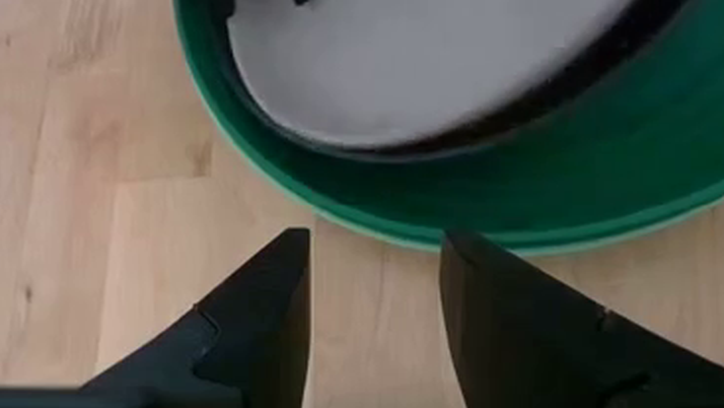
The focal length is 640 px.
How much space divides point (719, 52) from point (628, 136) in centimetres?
3.9

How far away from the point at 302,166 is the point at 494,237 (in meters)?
0.067

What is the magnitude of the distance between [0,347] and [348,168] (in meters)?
0.180

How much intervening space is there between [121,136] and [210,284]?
8.5 cm

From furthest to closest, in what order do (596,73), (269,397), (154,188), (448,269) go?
(154,188), (596,73), (448,269), (269,397)

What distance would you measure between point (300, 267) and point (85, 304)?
0.700ft

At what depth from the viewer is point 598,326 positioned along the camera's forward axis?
74 mm

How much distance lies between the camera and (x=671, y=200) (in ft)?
0.582

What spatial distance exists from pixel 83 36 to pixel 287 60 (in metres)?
0.142

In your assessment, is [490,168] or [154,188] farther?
[154,188]

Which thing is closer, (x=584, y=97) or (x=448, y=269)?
(x=448, y=269)

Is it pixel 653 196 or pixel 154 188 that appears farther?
pixel 154 188

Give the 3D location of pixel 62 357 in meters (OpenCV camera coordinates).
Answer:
(-0.126, 0.065, 0.265)

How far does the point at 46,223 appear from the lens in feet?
0.932

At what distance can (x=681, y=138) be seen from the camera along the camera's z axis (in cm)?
19.2

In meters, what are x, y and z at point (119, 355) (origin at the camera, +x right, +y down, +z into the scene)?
(-0.099, 0.062, 0.259)

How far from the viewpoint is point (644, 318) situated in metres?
0.217

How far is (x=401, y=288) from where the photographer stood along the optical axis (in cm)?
23.9

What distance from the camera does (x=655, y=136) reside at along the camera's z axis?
195mm

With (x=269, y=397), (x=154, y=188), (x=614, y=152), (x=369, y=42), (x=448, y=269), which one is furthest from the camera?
(x=154, y=188)

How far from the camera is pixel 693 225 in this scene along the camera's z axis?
8.69 inches

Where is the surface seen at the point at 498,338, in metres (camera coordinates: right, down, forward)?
(0.017, 0.017, 0.083)

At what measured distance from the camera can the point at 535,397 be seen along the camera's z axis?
0.074 m
